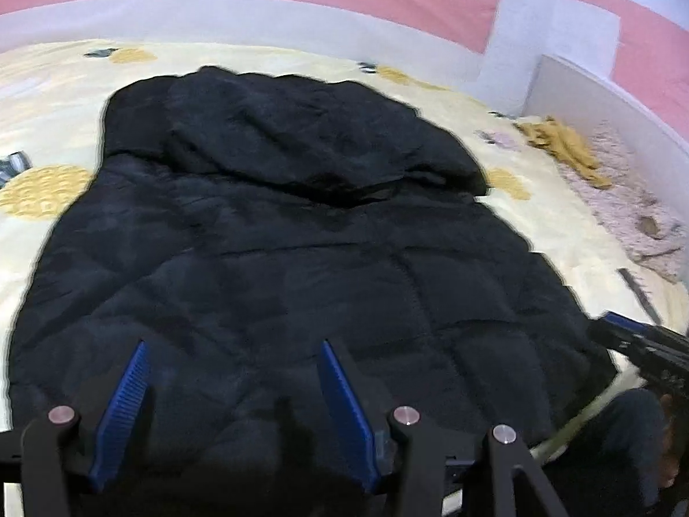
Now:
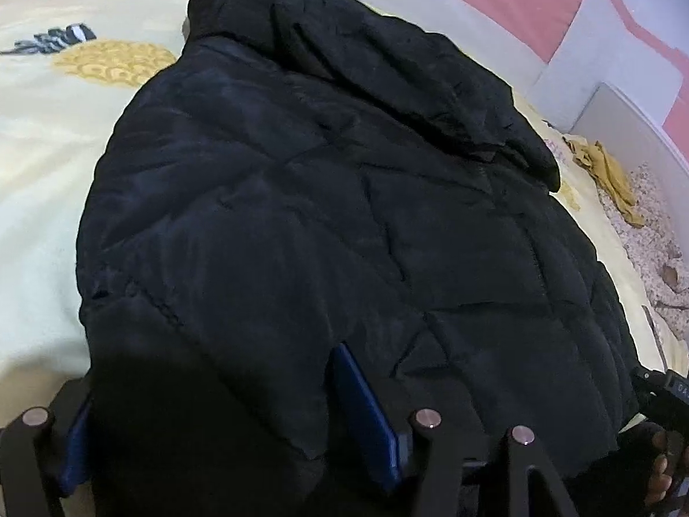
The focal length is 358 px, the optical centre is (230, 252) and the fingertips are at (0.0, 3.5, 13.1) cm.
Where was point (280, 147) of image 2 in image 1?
[144, 263]
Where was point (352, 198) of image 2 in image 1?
[204, 291]
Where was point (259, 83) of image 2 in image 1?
[138, 203]
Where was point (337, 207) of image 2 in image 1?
[188, 303]
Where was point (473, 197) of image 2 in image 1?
[339, 252]
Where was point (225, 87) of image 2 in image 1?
[102, 219]
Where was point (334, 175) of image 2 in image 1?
[189, 275]
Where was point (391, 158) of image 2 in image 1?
[249, 241]
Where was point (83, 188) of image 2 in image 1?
[16, 316]
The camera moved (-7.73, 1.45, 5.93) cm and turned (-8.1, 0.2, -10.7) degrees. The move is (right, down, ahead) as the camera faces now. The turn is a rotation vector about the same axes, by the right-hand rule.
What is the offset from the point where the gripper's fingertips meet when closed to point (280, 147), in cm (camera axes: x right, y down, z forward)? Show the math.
In image 1: (144, 263)
Lens distortion: small
Without the rotation = (144, 263) rotated by (8.1, -0.2, 10.7) degrees = (146, 196)
Shift in x = 146 - 280 = -134 px
Pixels from centre = 146 - 230 = -84 px
Depth = (focal length × move right - pixels from centre × move ahead) / shift = (358 × (-7.73) - (-84) × 5.93) / (-134) = (-2767.34 - (-498.12)) / (-134) = -2269.22 / (-134) = 16.9 cm
Right of the camera ≈ 2.5 cm
Down from the camera ≈ -5.2 cm
From the fingertips = (right, down, depth) - fingertips = (2.5, -5.2, 16.9) - (0.0, 3.5, 13.1) = (2.5, -8.7, 3.8) cm
Would closing now pinch that exact spot? no
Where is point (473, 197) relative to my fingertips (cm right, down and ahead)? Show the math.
In image 1: (339, 252)
Lens distortion: too large to triangulate
Depth by eye ≈ 18.8 cm
Right of the camera ≈ 15.5 cm
Down from the camera ≈ -3.5 cm
From the fingertips = (right, down, depth) - fingertips = (15.5, -3.5, 18.8) - (0.0, 3.5, 13.1) = (15.5, -7.0, 5.7) cm
Would closing now pinch that exact spot? no
